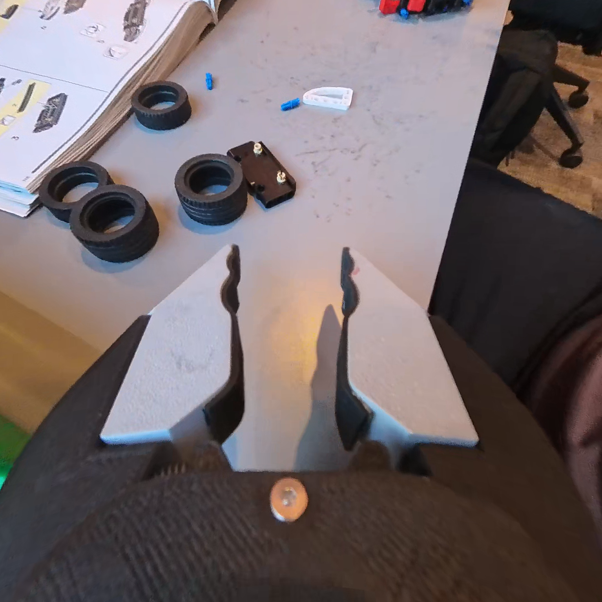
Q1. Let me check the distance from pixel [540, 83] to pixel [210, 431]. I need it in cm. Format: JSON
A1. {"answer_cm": 105.2}

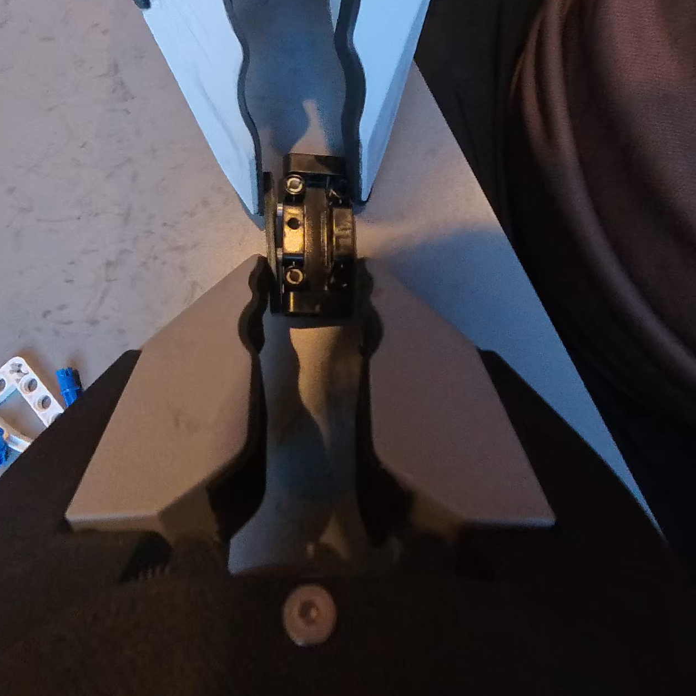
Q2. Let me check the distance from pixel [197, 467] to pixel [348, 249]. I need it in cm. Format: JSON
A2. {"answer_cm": 9.4}

